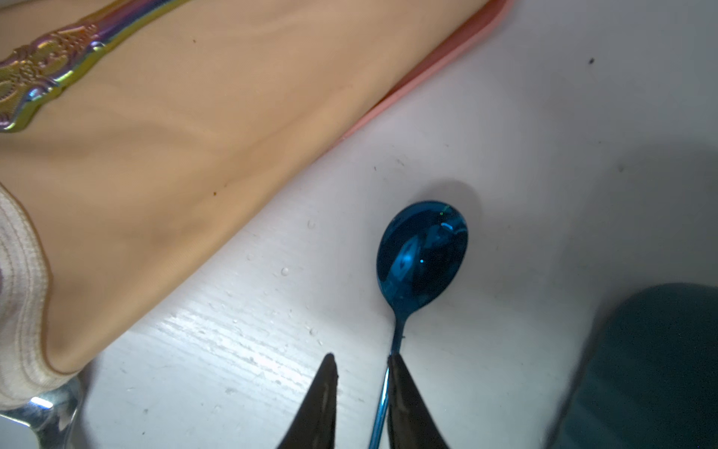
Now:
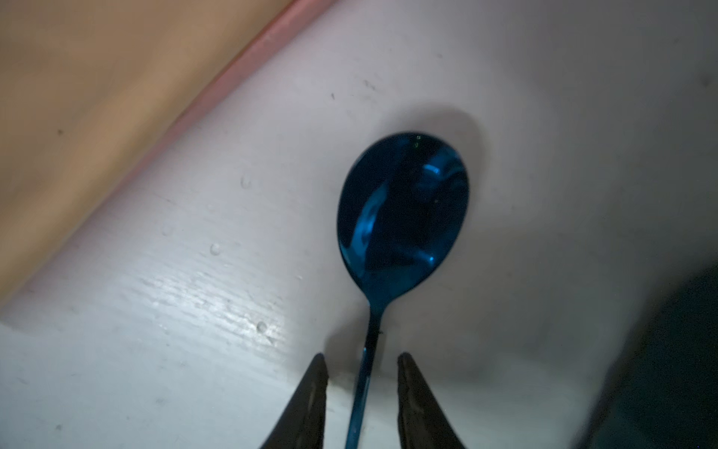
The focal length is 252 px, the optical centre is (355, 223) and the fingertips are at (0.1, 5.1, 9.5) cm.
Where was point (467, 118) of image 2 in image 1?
[467, 187]
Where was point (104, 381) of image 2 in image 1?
[187, 372]
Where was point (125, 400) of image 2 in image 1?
[201, 389]
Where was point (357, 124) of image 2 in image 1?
[390, 188]
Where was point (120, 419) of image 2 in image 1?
[196, 405]
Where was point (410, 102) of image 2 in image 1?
[428, 175]
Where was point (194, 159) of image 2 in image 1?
[277, 208]
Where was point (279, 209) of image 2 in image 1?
[333, 244]
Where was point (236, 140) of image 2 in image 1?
[307, 195]
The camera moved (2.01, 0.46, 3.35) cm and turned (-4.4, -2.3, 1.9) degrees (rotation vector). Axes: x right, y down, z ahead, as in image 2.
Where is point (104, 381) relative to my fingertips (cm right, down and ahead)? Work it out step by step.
Match in image 1: (187, 372)
Lens distortion: small
Without the rotation = (187, 372) rotated by (4.4, 2.3, -1.9) degrees = (212, 349)
Shift in x = 212 − 104 = 108 px
Pixels from centre = 212 − 355 = -143 px
Depth = (focal length × move right − pixels from centre × move ahead) ÷ shift = (252 × 2.01 − (-143) × 3.35) ÷ 108 = (506.52 − (-479.05)) ÷ 108 = 985.57 ÷ 108 = 9.1 cm
Right of the camera ≈ -9.2 cm
Down from the camera ≈ 5.4 cm
Offset = (right, down, depth) − fingertips = (-9.2, 5.4, 9.1) − (0.1, 5.1, 9.5) = (-9.3, 0.3, -0.4) cm
Between the fingers? no
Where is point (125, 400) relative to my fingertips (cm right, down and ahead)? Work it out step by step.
Match in image 1: (201, 389)
Lens distortion: small
Without the rotation = (201, 389) rotated by (4.4, 2.3, -1.9) degrees = (226, 364)
Shift in x = 226 − 125 = 101 px
Pixels from centre = 226 − 355 = -129 px
Depth = (focal length × move right − pixels from centre × move ahead) ÷ shift = (252 × 2.01 − (-129) × 3.35) ÷ 101 = (506.52 − (-432.15)) ÷ 101 = 938.67 ÷ 101 = 9.3 cm
Right of the camera ≈ -8.5 cm
Down from the camera ≈ 6.1 cm
Offset = (right, down, depth) − fingertips = (-8.5, 6.1, 9.3) − (0.1, 5.1, 9.5) = (-8.6, 1.0, -0.2) cm
Between the fingers? no
